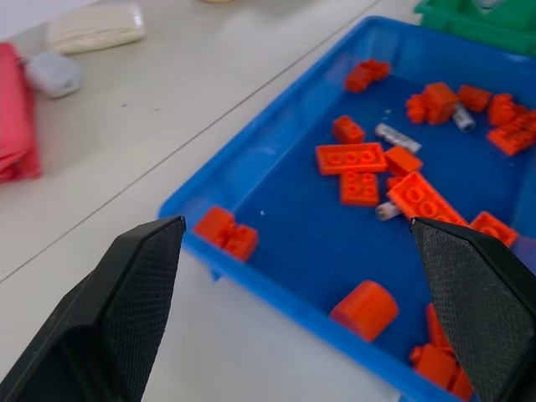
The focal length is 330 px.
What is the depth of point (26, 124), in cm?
33.4
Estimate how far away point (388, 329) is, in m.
0.222
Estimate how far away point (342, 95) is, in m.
0.379
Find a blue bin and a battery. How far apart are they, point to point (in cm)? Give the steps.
Blue bin: at (251, 180), depth ≈ 29.1 cm
Battery: at (399, 136), depth ≈ 31.9 cm
Offset in the image plane ≈ 14.8 cm
Depth offset = 31.9 − 29.1 = 2.8 cm
Straight-line distance = √(offset in the image plane² + depth offset²) = √(14.8² + 2.8²) = 15.1 cm
